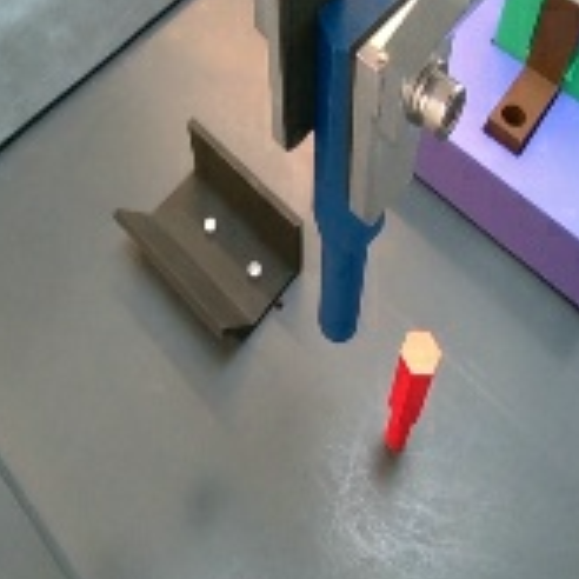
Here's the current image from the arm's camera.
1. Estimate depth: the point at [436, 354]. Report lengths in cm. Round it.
30 centimeters
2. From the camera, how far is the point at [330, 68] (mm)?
131 millimeters
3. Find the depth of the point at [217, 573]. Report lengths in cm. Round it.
36 centimeters
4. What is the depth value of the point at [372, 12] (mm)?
132 millimeters
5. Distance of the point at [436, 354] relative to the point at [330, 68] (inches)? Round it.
8 inches
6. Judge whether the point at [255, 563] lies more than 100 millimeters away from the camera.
yes
